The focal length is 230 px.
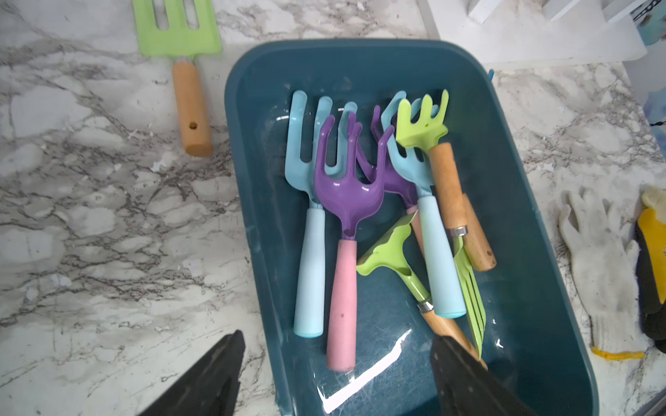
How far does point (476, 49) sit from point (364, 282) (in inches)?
12.96

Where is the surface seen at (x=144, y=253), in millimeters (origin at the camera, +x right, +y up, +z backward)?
(-158, -32, -191)

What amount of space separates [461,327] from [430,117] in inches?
8.32

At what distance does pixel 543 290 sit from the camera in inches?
8.45

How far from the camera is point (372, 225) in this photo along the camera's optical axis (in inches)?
9.51

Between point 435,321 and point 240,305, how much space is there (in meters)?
0.179

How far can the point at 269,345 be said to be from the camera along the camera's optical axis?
141 mm

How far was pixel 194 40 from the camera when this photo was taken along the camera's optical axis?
0.759 feet

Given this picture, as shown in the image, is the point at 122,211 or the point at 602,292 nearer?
the point at 122,211

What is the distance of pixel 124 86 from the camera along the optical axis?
0.210 m

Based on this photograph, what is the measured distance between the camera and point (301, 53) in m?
0.185

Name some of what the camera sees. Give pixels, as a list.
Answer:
- storage box [266,216]

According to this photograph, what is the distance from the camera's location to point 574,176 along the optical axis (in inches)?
13.49

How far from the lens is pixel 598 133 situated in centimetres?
37.7

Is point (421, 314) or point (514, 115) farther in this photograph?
point (514, 115)

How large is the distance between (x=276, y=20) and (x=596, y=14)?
21.94 inches

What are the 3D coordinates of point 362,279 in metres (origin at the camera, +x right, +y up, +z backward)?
(0.026, -0.062, -0.229)

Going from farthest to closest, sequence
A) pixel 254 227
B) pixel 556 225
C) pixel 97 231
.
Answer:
pixel 556 225 → pixel 97 231 → pixel 254 227
